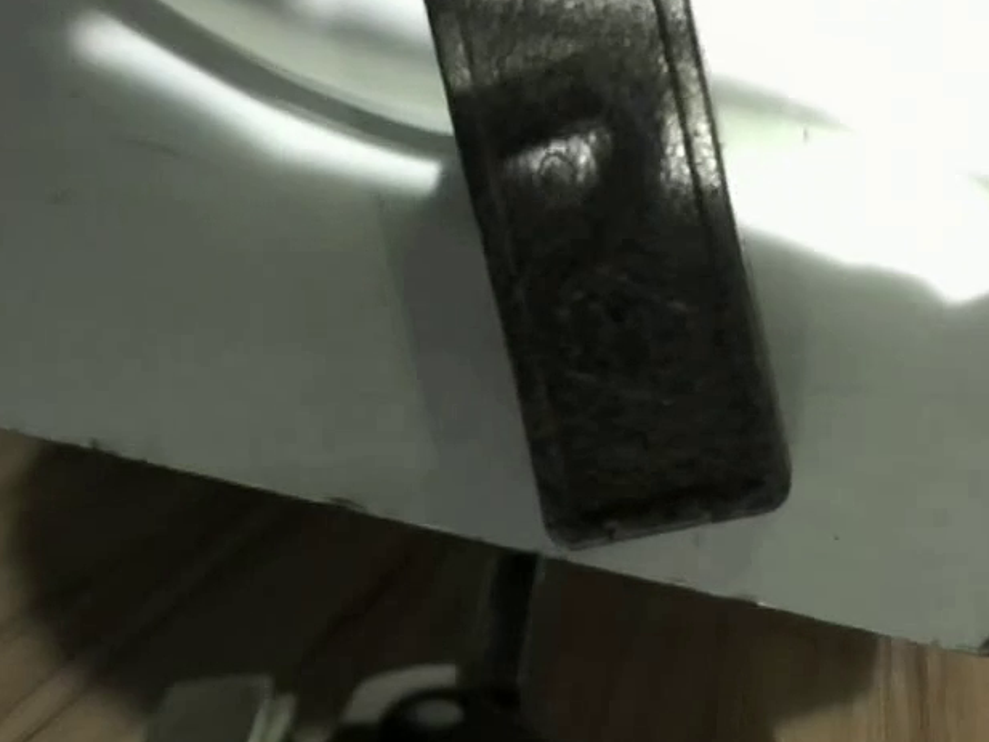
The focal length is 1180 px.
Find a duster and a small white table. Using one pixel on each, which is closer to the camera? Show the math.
Duster: at (613, 245), depth ≈ 22.3 cm
Small white table: at (117, 278), depth ≈ 26.6 cm
Depths: 22.3 < 26.6
Closer: duster
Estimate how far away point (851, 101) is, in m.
0.241
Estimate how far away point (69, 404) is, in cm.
26.8
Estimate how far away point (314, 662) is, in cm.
49.0
